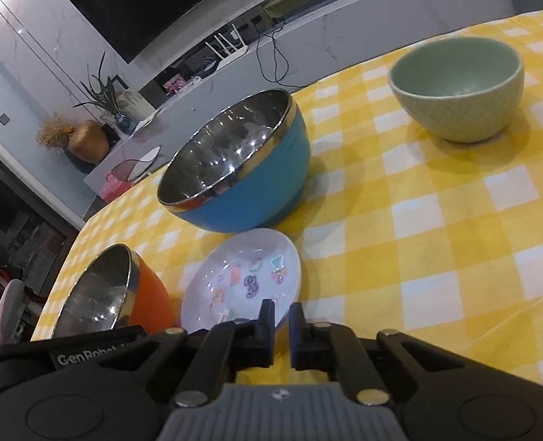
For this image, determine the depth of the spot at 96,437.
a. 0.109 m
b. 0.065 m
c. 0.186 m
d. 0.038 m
d. 0.038 m
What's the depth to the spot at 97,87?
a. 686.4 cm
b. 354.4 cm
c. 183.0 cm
c. 183.0 cm
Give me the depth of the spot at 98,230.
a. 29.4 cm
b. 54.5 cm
b. 54.5 cm
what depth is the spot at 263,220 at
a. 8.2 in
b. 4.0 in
a. 8.2 in
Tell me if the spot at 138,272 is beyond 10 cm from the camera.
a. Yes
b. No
a. Yes
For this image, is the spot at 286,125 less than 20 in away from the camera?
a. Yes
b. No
a. Yes
